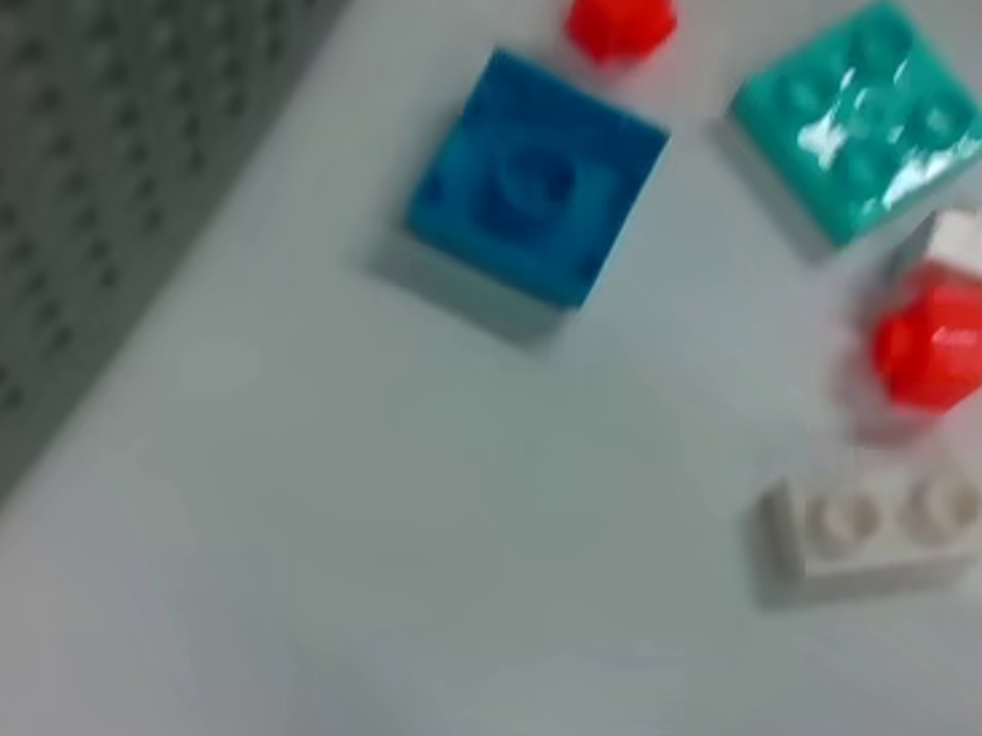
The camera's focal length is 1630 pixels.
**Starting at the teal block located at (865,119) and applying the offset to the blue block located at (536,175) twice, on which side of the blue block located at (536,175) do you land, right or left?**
left

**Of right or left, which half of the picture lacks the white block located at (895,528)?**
left

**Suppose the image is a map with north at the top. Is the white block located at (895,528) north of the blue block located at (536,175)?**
no

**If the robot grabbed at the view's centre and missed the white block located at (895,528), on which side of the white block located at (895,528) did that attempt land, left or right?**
left

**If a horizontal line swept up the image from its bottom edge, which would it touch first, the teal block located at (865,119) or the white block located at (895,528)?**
the white block

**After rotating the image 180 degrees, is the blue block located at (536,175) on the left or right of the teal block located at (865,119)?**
right

